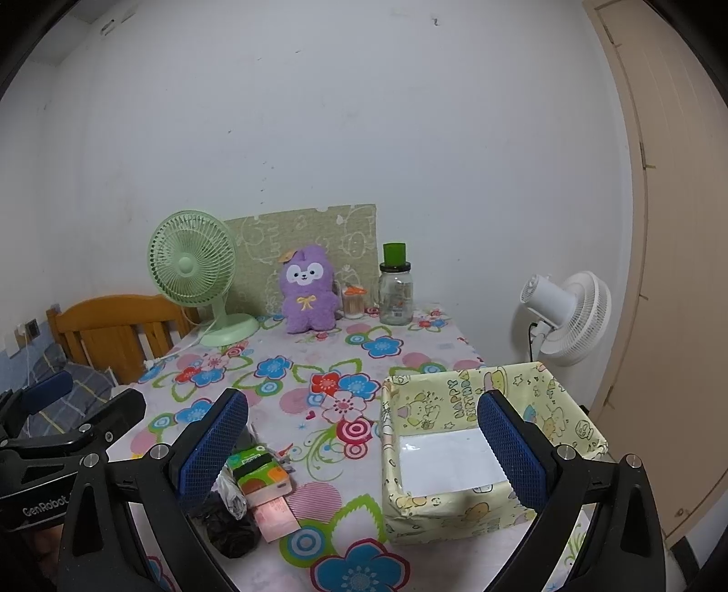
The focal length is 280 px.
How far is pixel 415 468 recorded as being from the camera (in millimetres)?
272

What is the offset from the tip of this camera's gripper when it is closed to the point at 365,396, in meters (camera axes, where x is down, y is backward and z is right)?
(0.093, -0.288, 0.004)

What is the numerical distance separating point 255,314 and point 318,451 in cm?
55.9

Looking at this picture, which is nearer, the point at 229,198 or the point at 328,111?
the point at 328,111

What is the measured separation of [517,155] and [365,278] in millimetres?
598

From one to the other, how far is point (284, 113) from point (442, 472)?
2.711ft

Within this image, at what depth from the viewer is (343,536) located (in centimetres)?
20.6

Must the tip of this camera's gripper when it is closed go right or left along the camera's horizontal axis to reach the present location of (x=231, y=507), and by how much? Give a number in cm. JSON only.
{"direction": "left", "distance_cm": 12.2}

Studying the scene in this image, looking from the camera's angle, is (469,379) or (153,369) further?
(153,369)

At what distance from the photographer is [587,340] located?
538mm

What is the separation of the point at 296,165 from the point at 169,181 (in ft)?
1.30

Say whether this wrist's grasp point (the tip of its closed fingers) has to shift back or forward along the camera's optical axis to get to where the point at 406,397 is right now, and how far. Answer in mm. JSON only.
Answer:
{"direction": "forward", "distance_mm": 165}

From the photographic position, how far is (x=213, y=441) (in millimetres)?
75

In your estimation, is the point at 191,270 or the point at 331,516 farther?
the point at 191,270

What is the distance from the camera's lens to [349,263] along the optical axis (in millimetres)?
752

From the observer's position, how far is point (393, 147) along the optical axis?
2.105 ft

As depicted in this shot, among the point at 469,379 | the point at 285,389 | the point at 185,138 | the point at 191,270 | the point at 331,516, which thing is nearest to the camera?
the point at 331,516

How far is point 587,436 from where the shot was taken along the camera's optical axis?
0.579 feet

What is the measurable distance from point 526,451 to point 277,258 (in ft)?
2.45

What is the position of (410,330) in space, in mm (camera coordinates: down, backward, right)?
(42, -628, 109)

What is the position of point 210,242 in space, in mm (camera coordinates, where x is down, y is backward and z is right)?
(-141, -501, -309)

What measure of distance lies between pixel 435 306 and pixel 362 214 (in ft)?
1.04

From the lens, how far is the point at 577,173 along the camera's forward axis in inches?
25.79

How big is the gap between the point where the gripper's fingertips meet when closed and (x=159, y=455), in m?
0.09

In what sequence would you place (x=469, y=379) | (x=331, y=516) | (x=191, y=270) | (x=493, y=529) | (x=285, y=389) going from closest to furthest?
(x=493, y=529) < (x=331, y=516) < (x=469, y=379) < (x=285, y=389) < (x=191, y=270)

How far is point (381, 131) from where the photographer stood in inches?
24.54

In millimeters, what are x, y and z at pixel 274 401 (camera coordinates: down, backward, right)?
(142, -415, -139)
